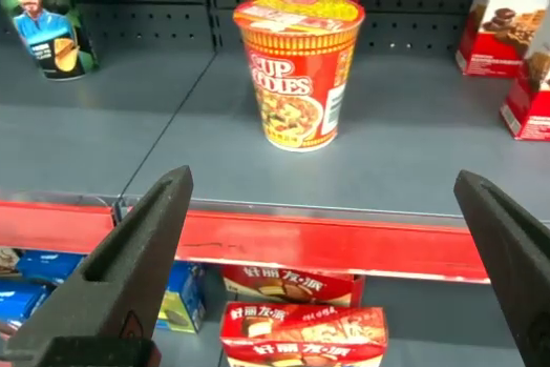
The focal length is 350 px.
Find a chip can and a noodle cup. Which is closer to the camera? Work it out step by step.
Chip can: pixel (53, 38), depth ≈ 39.0 cm
Noodle cup: pixel (298, 73), depth ≈ 24.9 cm
Comparison: 24.9 < 39.0
Closer to the camera: noodle cup
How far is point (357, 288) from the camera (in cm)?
57.1
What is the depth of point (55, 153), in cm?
31.5
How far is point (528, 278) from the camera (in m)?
0.084
